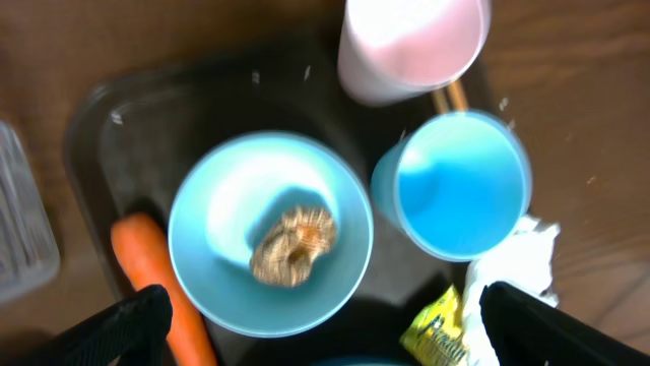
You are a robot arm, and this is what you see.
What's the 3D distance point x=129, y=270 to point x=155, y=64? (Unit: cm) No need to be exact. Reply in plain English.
A straight line from point x=129, y=270 to point x=155, y=64 would be 14 centimeters long.

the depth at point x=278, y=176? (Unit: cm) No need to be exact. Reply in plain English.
Point x=278, y=176 appears at a camera distance of 24 centimeters.

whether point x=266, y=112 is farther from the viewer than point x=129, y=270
Yep

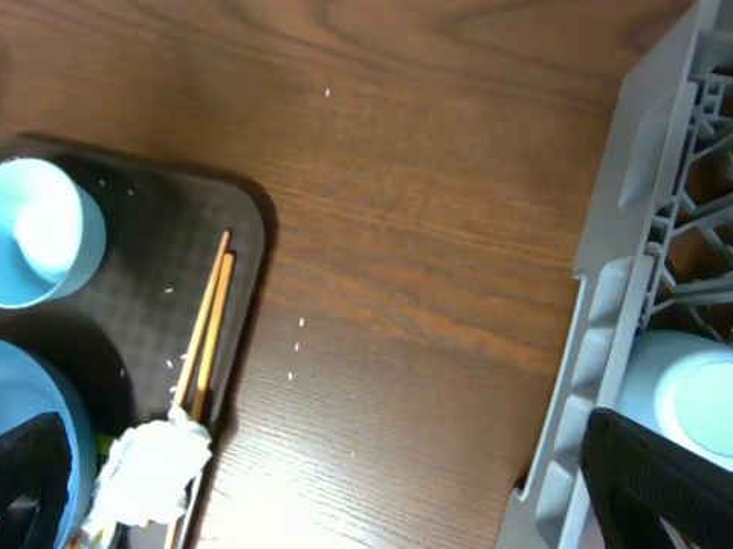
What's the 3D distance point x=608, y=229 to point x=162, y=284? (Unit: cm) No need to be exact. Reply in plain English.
A straight line from point x=608, y=229 to point x=162, y=284 would be 33 centimeters long.

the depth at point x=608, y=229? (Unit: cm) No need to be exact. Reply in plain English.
Point x=608, y=229 appears at a camera distance of 31 centimeters.

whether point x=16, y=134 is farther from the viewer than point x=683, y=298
Yep

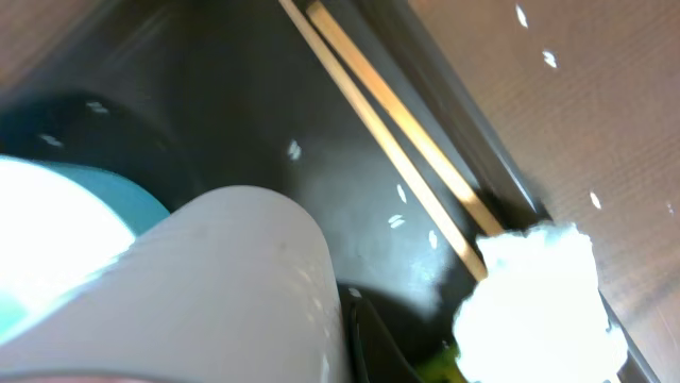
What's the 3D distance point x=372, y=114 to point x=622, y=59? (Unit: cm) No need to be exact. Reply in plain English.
A straight line from point x=372, y=114 to point x=622, y=59 would be 11 centimeters long.

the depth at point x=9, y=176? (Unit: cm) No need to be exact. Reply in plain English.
Point x=9, y=176 appears at a camera distance of 12 centimeters.

